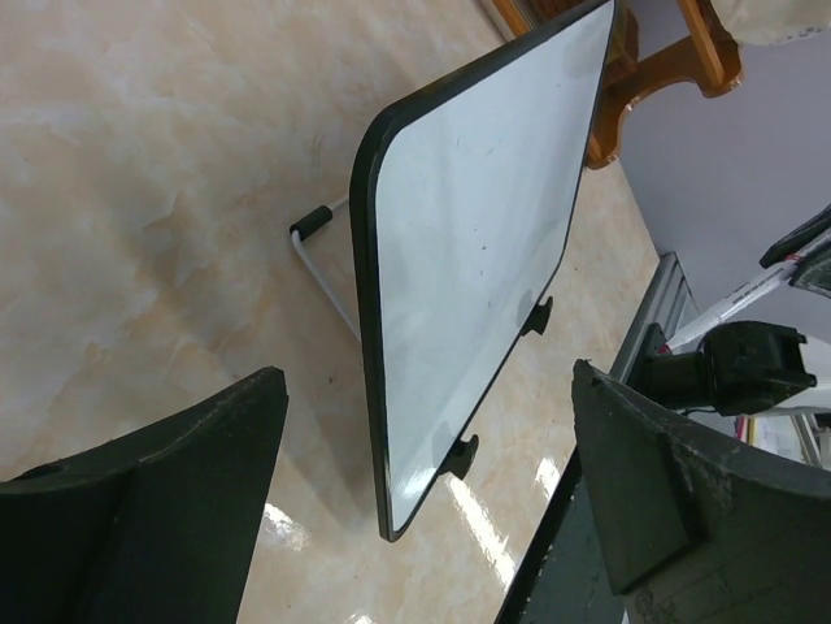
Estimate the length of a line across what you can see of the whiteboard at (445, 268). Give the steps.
Physical span ≈ 20.8 cm
Edges: (388, 538), (492, 53)
Apparent span = sqrt((492 - 388)^2 + (538 - 53)^2) = 496 px
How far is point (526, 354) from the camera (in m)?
0.427
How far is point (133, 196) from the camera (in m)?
0.220
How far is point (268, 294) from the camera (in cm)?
25.9
